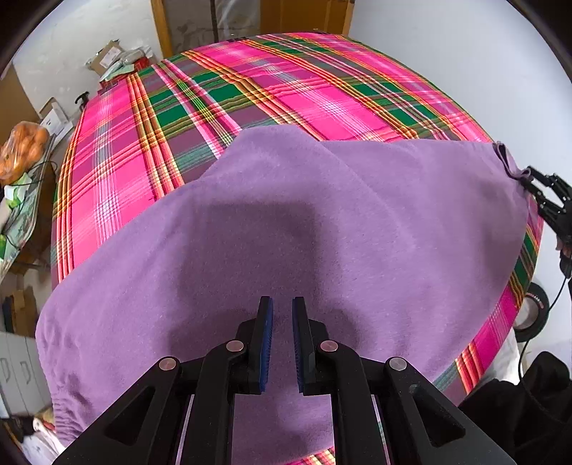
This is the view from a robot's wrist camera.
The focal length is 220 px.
is the surface at (441, 366) closer than 70 millimetres to the camera
(a) Yes
(b) No
Answer: b
Give the depth of the surface at (365, 332) relative to the camera.
(a) 59 millimetres
(b) 129 millimetres
(c) 87 millimetres
Answer: b
distance from camera to the surface at (245, 209)?
(a) 295 millimetres
(b) 153 millimetres
Answer: b
distance camera the surface at (168, 167)
(a) 183 millimetres
(b) 123 millimetres
Answer: a
Check which of the surface at (341, 171) and the surface at (311, 389) is farther from the camera.
(a) the surface at (341, 171)
(b) the surface at (311, 389)
Answer: a
Is the surface at (438, 249) less than 300 millimetres away from where the picture was taken?
(a) Yes
(b) No
Answer: a
